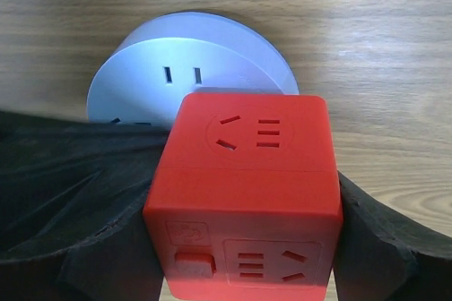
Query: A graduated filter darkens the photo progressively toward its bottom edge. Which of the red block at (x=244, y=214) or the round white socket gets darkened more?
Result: the red block
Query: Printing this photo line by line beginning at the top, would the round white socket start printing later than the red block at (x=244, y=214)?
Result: no
